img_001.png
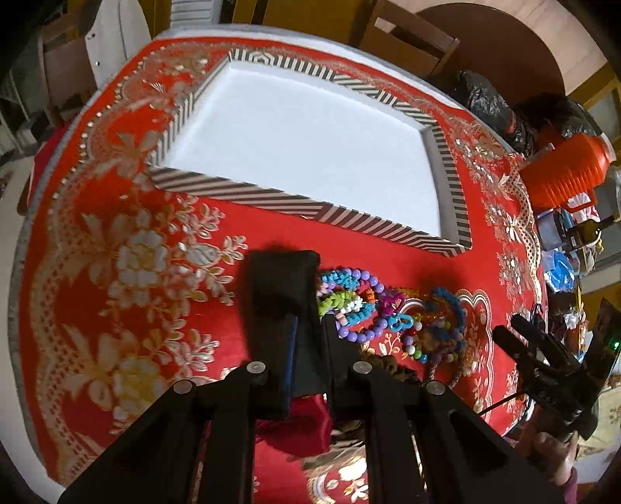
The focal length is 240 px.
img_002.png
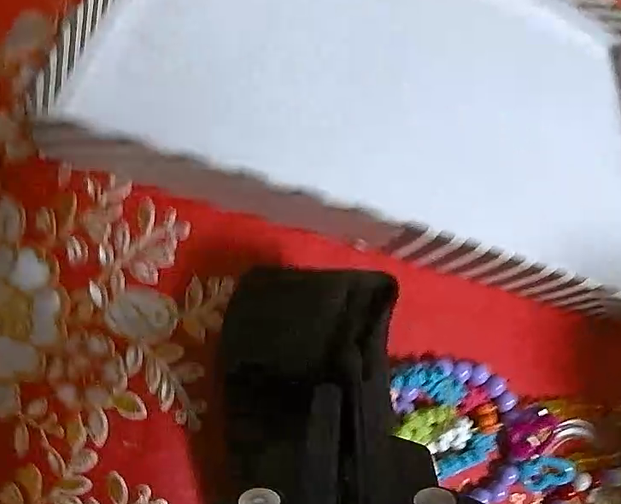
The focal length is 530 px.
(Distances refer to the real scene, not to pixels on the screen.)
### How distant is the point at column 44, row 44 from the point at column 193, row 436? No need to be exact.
19cm

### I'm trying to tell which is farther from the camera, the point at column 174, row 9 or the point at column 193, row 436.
the point at column 174, row 9

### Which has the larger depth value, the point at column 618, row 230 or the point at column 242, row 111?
the point at column 618, row 230

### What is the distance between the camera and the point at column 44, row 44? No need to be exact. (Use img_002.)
21cm

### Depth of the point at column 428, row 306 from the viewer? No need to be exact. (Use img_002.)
22cm

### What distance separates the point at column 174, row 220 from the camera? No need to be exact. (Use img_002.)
20cm

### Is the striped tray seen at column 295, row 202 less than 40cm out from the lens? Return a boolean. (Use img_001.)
true

